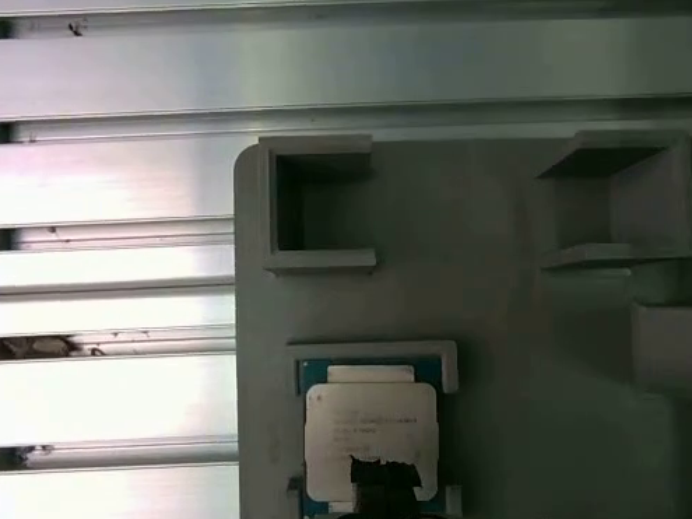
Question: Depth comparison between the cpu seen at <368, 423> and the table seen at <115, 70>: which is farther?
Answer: The table

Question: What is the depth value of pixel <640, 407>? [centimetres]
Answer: 19.4 cm

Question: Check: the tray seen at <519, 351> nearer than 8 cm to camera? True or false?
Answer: False

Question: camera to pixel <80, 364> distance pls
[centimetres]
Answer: 19.9 cm

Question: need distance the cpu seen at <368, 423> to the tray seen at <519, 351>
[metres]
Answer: 0.060 m

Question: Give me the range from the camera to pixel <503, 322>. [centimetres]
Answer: 19.5 cm

